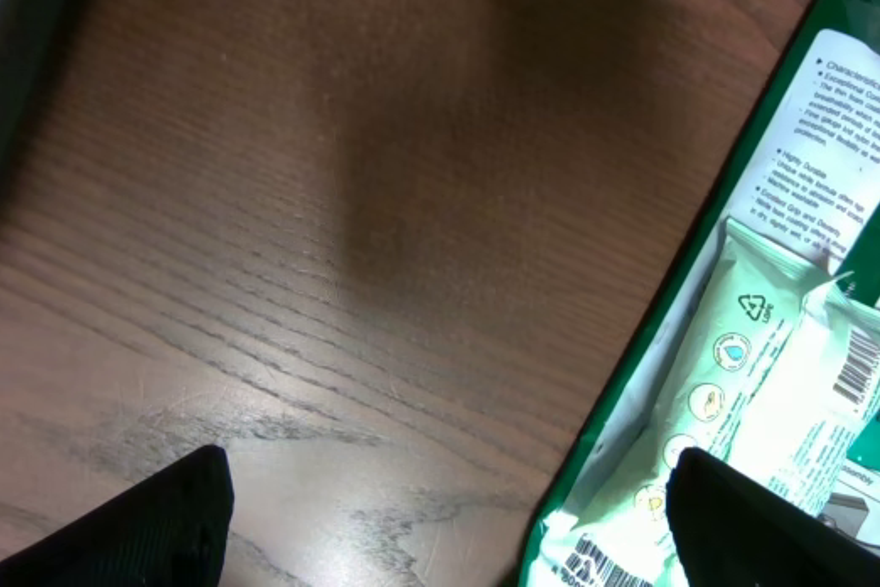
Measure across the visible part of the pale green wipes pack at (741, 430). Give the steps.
Actual size ≈ 6.9 cm
Opposite edges: (662, 386), (833, 481)
Apparent size = √((833 − 662)² + (481 − 386)²) = 196 px
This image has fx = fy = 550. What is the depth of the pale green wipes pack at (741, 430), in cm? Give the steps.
Distance from the camera = focal length × actual size / apparent size = 550 × 6.9 / 196 = 19.4 cm
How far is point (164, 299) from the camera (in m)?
0.190
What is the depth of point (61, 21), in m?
0.175
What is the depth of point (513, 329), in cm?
20.5
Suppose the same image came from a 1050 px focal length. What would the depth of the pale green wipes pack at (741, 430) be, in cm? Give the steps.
Distance from the camera = focal length × actual size / apparent size = 1050 × 6.9 / 196 = 37.0 cm
